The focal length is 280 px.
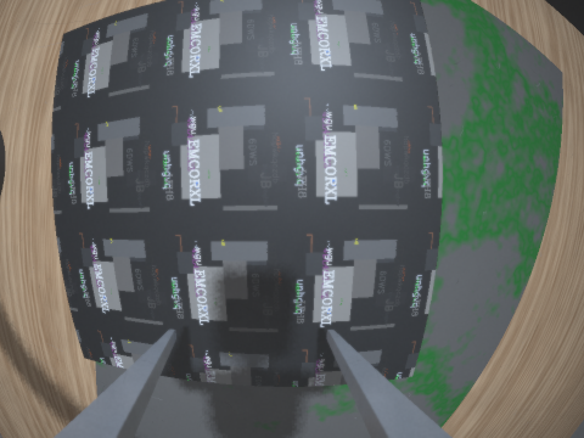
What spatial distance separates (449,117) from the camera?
15.3 centimetres

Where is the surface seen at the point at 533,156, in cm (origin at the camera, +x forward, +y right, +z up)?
(15.8, 18.9, 4.7)

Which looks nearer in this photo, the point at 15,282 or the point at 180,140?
the point at 180,140

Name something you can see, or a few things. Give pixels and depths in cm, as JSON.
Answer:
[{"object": "box", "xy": [250, 186], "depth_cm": 12.4}]

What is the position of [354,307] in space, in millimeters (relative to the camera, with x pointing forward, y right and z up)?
(134, 32, -44)

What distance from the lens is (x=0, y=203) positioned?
0.150 meters

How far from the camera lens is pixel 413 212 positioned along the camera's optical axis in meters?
0.128

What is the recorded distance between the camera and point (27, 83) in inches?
5.37

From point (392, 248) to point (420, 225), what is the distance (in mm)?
18

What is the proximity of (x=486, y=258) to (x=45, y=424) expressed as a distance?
51.2cm

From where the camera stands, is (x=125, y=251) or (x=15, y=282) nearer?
(x=125, y=251)

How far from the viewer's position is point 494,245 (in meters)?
0.166

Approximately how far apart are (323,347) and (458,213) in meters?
0.118

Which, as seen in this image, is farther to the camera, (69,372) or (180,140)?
(69,372)

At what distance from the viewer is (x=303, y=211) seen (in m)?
0.126

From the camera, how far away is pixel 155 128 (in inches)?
4.64

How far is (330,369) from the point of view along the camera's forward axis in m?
0.139

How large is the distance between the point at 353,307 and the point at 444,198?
9.1 centimetres
